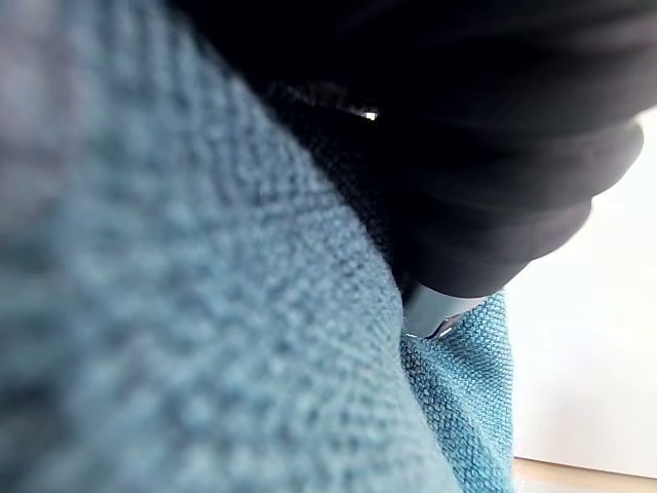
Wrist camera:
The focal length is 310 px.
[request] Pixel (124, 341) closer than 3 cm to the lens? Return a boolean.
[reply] False
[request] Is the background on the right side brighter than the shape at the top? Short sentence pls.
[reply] Yes, the right side background is much brighter than the shape at the top.
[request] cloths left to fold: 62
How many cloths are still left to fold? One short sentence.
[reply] There are 62 cloths left to fold.
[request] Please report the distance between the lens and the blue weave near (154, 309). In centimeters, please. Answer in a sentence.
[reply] The depth of the blue weave near (154, 309) is 6.3 cm.
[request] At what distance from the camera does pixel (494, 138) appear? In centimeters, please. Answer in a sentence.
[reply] In this image, the depth of pixel (494, 138) is roughly 8.8 cm.
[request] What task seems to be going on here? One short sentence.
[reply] It looks like some cloth is being handled or gripped, though the view is too close to tell exactly what for.
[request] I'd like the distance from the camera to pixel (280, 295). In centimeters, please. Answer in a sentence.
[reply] The camera depth at pixel (280, 295) is 7.7 cm.
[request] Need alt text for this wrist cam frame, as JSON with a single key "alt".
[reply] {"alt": "Close-up of blue woven fabric beside a dark, ridged shape, with a bright pale background at right"}
